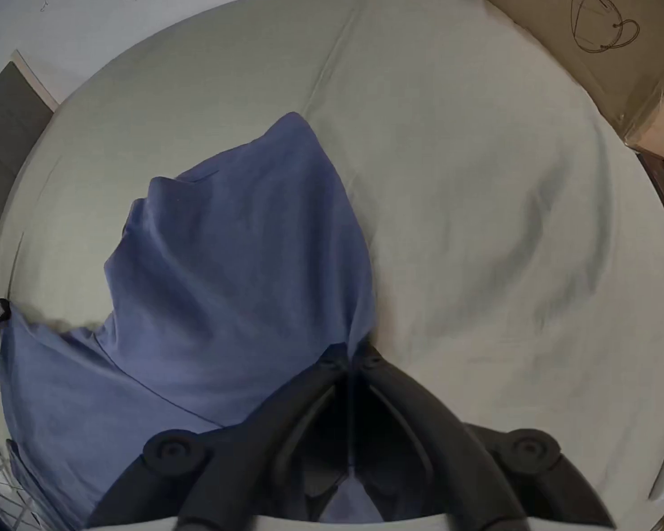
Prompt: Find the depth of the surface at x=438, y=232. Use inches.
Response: Roughly 5.3 inches

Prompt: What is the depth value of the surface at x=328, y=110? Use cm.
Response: Roughly 17.3 centimeters

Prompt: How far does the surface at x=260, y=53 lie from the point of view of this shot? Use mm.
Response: Roughly 222 millimeters

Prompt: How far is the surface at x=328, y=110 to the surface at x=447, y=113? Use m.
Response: Roughly 0.094 meters

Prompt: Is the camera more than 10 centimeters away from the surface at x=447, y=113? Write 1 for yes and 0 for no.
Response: 1

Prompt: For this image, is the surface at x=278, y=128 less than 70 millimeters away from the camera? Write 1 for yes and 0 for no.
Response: 0

